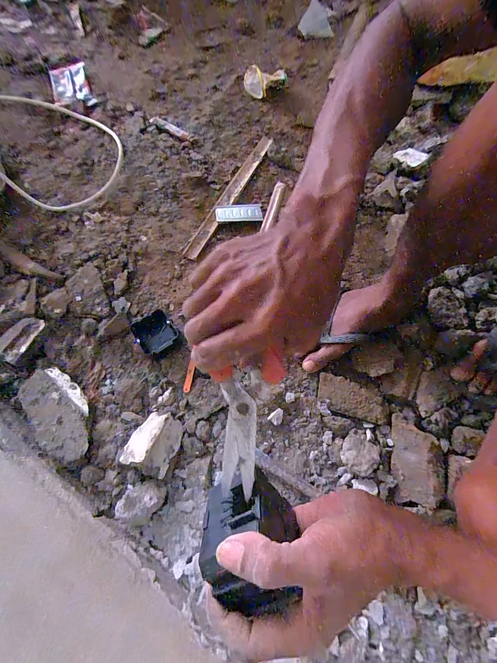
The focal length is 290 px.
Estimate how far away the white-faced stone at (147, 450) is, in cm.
45.4
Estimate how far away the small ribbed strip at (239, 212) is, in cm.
61.2
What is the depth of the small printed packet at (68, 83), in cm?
69.5
